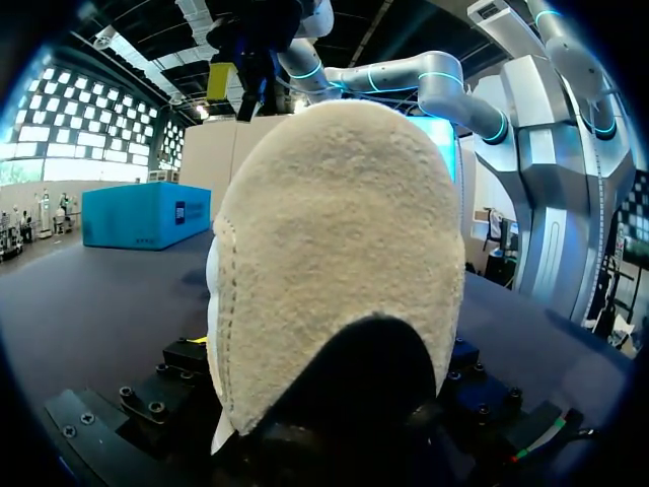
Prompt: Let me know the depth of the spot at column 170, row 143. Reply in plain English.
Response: The depth of the spot at column 170, row 143 is 429.2 cm.

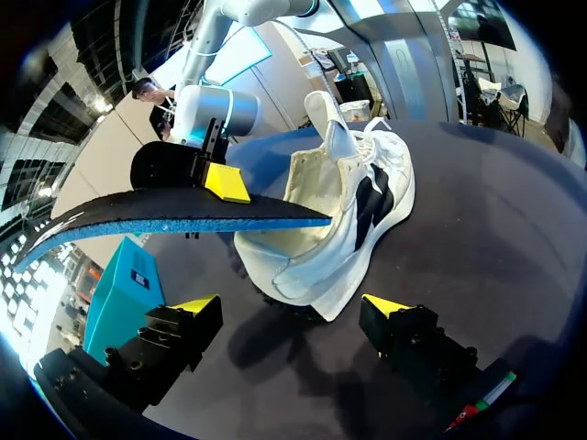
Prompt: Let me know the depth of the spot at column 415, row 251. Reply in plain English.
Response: The depth of the spot at column 415, row 251 is 18.2 cm.

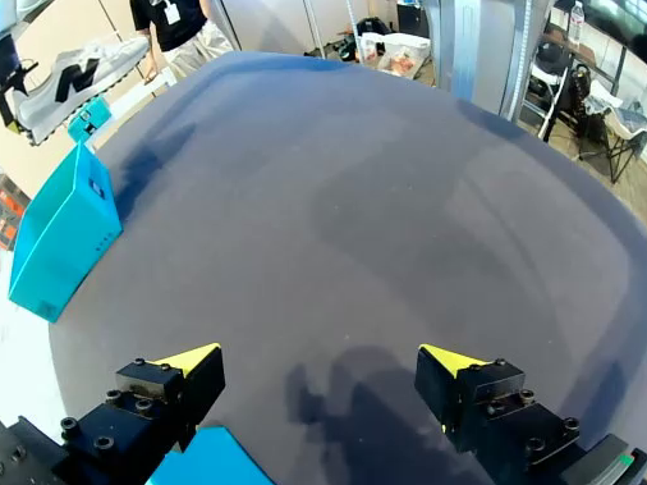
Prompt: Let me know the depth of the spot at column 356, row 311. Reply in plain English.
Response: The depth of the spot at column 356, row 311 is 27.4 cm.

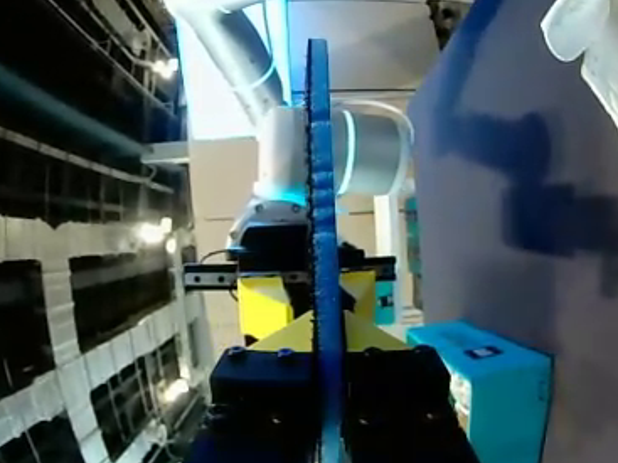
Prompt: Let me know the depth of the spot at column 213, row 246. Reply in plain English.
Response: The depth of the spot at column 213, row 246 is 239.4 cm.

